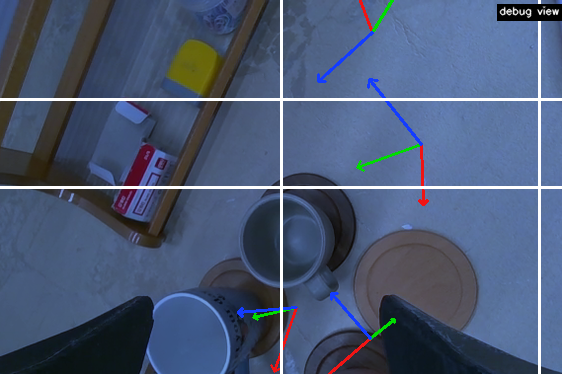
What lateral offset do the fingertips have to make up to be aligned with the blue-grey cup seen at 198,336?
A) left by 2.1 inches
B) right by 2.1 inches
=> A
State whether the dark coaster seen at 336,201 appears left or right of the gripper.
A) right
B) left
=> A
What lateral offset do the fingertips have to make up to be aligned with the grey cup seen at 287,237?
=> right by 0.4 inches
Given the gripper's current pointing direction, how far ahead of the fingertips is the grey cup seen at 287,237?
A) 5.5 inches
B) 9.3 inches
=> A
